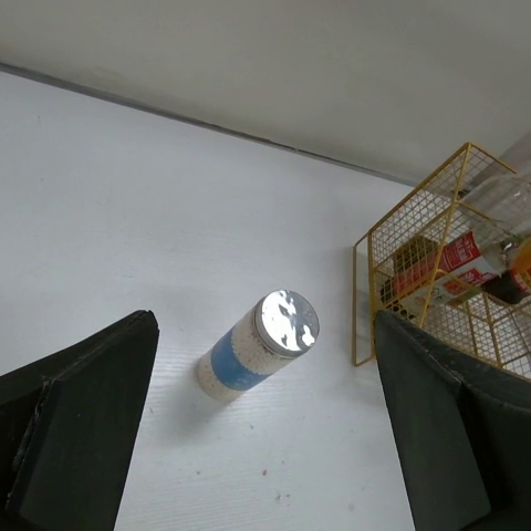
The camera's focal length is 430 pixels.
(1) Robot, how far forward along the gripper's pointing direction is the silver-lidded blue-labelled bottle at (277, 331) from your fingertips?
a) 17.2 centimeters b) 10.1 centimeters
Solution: b) 10.1 centimeters
